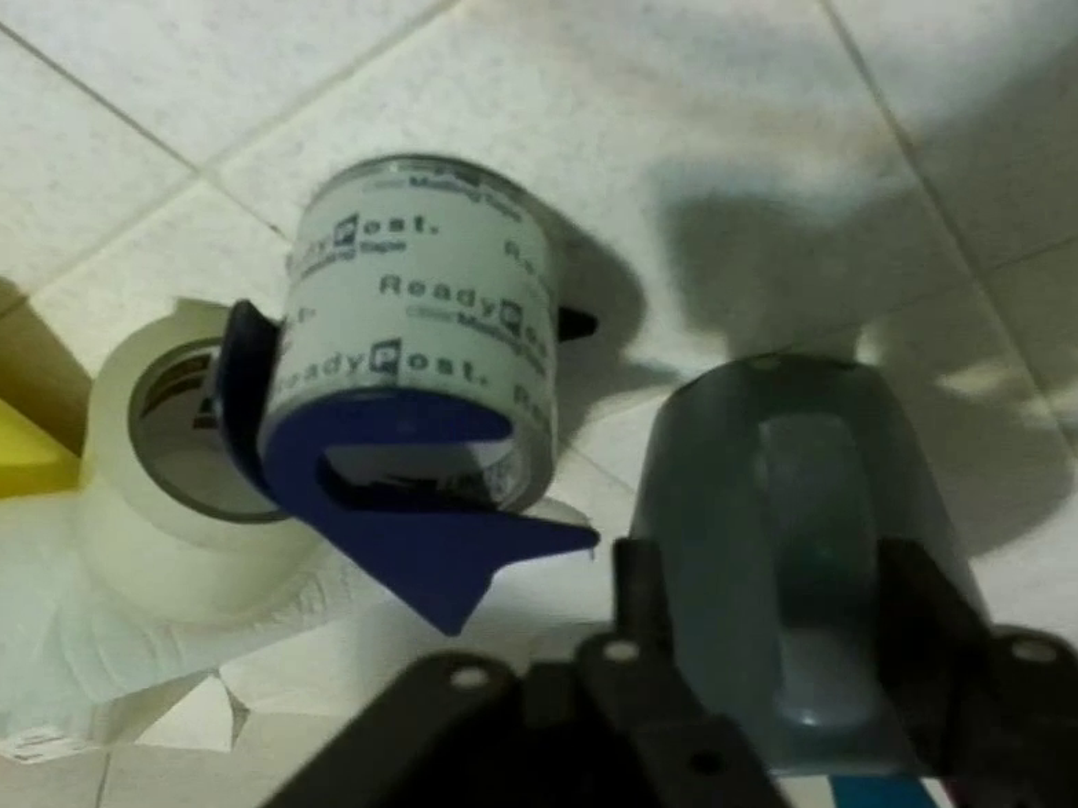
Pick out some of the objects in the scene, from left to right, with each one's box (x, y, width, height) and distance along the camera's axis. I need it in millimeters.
clear tape roll: [78, 307, 247, 318]; 193 mm
blue tape dispenser: [215, 157, 384, 478]; 160 mm
clear tape roll: [262, 156, 298, 356]; 169 mm

